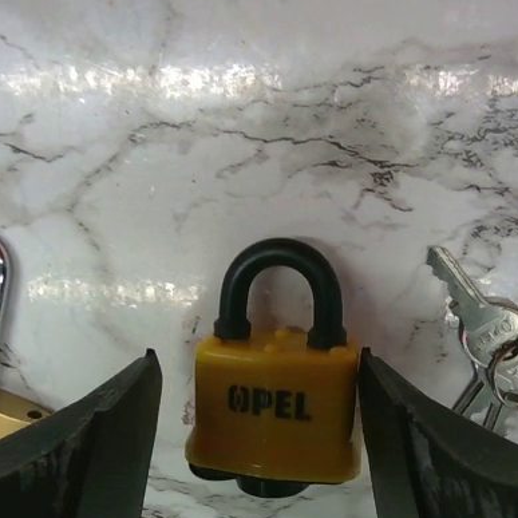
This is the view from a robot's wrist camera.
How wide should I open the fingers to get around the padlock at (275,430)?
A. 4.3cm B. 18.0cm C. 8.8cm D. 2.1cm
A. 4.3cm
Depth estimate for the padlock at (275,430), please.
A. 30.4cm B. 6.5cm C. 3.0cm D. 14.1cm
D. 14.1cm
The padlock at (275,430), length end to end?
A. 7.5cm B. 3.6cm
A. 7.5cm
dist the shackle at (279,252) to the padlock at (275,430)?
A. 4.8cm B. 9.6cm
A. 4.8cm
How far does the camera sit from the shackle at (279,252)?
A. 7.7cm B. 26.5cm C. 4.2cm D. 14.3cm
D. 14.3cm
